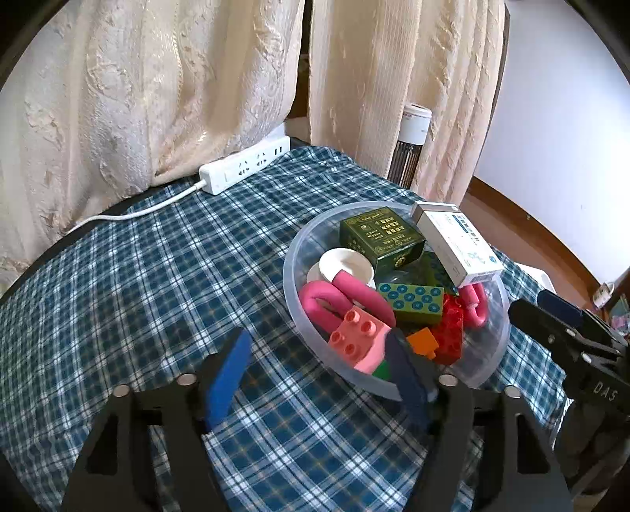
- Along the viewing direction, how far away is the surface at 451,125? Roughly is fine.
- 0.79m
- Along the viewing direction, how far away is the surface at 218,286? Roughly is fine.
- 0.22m
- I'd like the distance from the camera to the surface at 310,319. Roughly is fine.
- 0.18m
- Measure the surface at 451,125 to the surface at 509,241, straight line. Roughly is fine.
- 1.30m
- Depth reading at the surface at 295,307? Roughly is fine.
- 0.17m
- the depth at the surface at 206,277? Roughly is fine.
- 0.23m
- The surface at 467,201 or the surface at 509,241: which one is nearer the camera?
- The surface at 509,241
